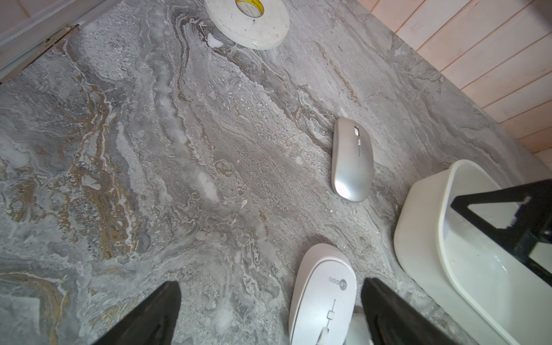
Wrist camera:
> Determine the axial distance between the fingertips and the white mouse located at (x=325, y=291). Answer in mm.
about 50 mm
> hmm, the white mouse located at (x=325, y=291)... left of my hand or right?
right
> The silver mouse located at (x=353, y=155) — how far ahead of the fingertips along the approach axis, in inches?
about 6.5 in
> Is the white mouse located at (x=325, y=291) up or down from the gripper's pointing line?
down
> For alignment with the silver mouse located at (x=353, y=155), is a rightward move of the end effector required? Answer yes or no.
yes
